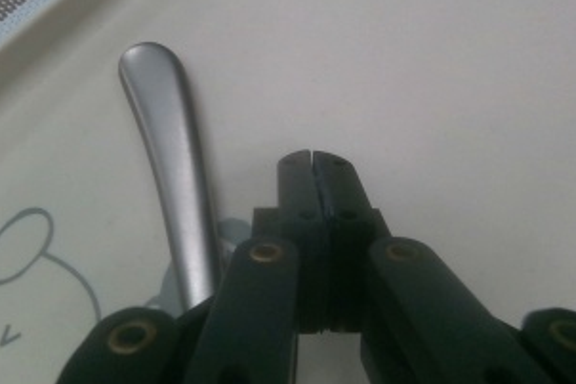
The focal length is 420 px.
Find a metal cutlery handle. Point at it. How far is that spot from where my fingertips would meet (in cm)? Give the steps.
Where the fingertips would meet: pixel (306, 188), depth ~ 11.4 cm
Metal cutlery handle: pixel (151, 69), depth ~ 12.5 cm
Forward = object depth - fingertip depth = 12.5 - 11.4 = 1.1 cm
Right of the fingertips ~ -4.6 cm
Down from the fingertips ~ -3.5 cm
Distance = sqrt(forward**2 + right**2 + down**2) = sqrt(1.1**2 + (-4.6)**2 + (-3.5)**2) = 5.9 cm
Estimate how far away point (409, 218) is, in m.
0.115
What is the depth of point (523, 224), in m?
0.115
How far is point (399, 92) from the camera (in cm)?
12.7
